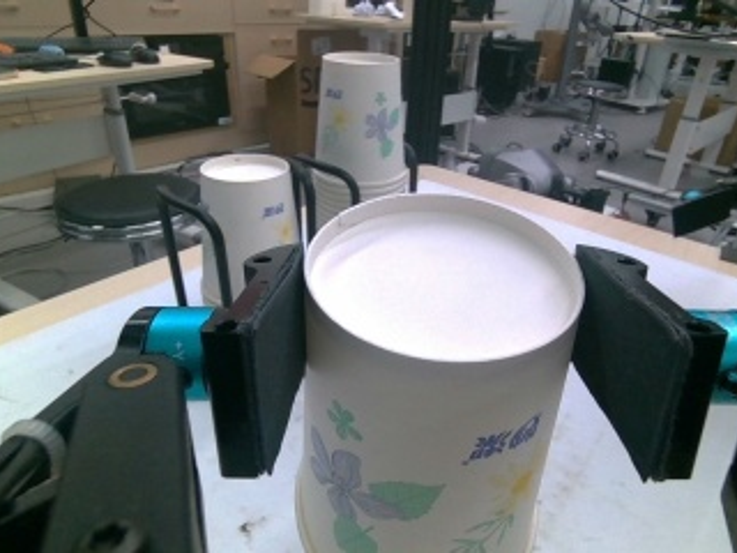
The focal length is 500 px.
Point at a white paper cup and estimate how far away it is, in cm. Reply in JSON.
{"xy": [445, 282], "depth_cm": 9.3}
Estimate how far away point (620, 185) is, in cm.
257.7
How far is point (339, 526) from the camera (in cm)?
10.0
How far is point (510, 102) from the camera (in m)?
3.820
